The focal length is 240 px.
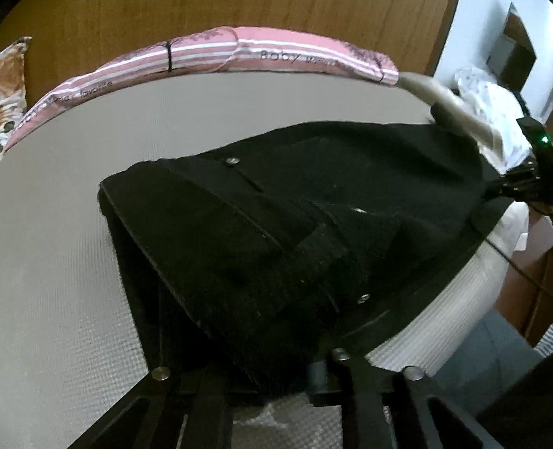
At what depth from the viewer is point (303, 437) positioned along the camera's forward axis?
95 millimetres

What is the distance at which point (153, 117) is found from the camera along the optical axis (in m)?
0.29

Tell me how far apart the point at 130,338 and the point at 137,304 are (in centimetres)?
2.4

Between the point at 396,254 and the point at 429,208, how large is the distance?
91 mm

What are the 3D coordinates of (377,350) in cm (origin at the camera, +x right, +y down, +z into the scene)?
(6.9, 8.5, 13.7)

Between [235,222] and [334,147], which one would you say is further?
[334,147]

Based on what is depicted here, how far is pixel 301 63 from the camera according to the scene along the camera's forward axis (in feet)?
1.60

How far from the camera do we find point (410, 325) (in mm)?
148

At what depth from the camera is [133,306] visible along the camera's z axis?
132 millimetres

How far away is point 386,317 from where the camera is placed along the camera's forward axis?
0.15m

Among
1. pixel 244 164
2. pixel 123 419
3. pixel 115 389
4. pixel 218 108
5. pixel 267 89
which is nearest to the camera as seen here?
pixel 123 419

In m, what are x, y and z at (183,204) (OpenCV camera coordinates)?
(-0.052, -0.012, 0.127)

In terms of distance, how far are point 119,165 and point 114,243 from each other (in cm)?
11.2

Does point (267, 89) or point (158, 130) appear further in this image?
point (267, 89)

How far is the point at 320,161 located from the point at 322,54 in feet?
1.51

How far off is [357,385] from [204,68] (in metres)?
0.56

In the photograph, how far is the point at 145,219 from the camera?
117mm

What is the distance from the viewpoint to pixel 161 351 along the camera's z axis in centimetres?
11.2

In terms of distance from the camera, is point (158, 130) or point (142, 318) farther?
point (158, 130)

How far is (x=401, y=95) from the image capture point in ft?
2.03

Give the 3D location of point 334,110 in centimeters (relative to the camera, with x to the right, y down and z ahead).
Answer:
(9.9, -19.8, 37.4)

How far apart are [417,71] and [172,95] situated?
995 mm

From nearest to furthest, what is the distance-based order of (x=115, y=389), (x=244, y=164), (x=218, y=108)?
1. (x=115, y=389)
2. (x=244, y=164)
3. (x=218, y=108)
